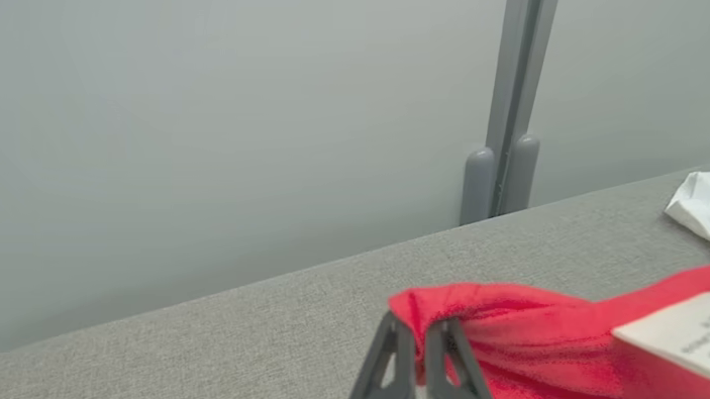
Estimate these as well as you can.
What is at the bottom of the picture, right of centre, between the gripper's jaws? It is a piece of bright red fabric.
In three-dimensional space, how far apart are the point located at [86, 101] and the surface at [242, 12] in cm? 15.4 centimetres
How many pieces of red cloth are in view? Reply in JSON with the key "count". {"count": 1}
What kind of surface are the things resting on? A grey, fabric-like textured surface
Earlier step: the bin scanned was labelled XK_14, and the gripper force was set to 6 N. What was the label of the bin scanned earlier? XK_14
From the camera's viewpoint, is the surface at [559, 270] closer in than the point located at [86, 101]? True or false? true
